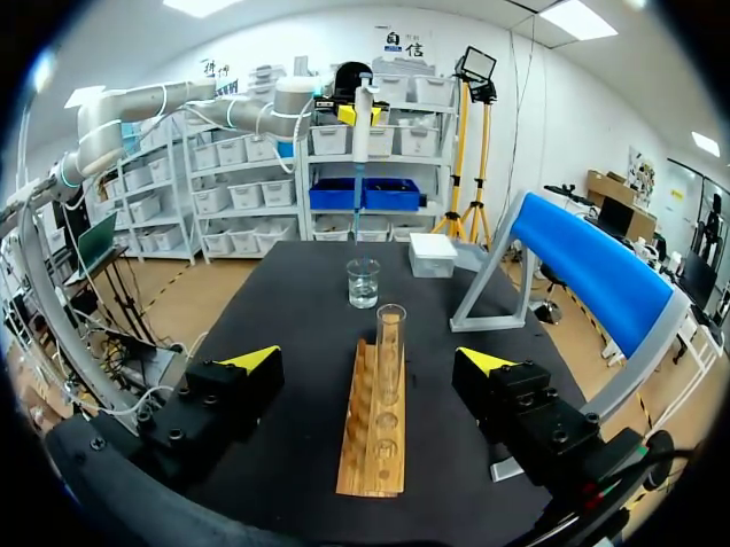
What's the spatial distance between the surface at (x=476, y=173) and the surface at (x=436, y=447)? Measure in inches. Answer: 96.1 in
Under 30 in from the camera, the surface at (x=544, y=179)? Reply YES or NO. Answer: NO
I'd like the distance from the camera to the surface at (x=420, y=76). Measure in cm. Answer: 127.0 cm
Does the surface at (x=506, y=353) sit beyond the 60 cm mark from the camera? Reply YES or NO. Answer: NO
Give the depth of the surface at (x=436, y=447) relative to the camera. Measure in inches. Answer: 9.4 in
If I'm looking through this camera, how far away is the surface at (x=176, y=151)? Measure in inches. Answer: 72.1 in
